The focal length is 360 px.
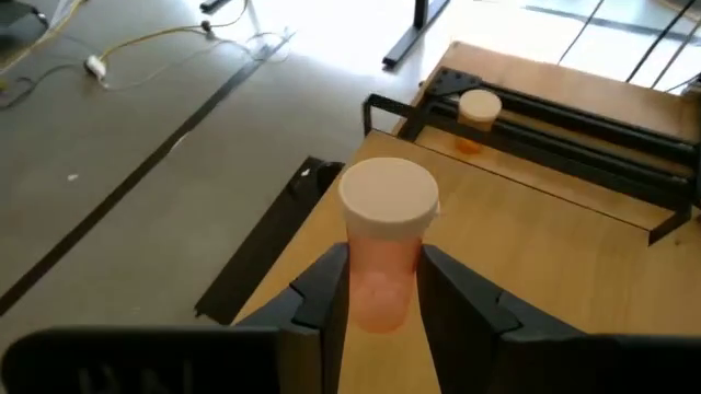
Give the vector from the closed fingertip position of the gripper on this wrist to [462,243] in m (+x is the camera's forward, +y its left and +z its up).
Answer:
(0.115, -0.059, -0.008)

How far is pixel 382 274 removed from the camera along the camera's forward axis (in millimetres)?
111

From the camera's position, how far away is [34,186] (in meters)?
1.550

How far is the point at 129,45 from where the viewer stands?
2143 millimetres

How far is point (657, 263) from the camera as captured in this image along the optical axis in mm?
361

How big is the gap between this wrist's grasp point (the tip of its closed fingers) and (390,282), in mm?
9

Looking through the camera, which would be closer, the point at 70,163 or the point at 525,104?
the point at 525,104

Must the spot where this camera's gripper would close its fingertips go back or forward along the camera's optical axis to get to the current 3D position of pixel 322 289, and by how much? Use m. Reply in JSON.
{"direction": "back", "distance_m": 0.035}

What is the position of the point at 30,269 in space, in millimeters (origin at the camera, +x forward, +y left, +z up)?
(1315, 1212, -260)

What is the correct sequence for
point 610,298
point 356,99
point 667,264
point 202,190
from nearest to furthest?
point 610,298, point 667,264, point 202,190, point 356,99

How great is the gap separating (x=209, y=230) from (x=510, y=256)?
1.331m

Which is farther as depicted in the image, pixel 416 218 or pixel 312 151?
pixel 312 151

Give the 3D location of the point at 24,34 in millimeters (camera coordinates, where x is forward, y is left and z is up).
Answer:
(2211, 2064, 1044)

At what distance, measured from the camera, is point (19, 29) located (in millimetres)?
2225

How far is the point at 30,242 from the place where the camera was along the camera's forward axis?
1.385 meters

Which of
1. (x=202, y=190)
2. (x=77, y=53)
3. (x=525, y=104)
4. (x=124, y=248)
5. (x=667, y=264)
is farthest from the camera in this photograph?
(x=77, y=53)

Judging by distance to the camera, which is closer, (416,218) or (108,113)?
(416,218)

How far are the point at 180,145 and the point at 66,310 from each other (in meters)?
0.792

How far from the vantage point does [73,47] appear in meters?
2.147

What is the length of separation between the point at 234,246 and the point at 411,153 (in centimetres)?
118.3

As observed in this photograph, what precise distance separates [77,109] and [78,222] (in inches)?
29.98

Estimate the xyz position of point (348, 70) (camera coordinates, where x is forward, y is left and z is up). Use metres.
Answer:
(1.893, 0.023, 0.695)

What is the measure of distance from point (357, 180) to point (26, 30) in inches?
124.41

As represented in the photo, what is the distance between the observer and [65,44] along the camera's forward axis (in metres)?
2.174

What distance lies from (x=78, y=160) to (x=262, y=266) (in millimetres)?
1400

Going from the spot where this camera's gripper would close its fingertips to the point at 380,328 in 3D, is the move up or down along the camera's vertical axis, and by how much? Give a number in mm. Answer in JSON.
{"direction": "down", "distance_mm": 30}

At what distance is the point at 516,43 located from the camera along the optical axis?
1.940 meters
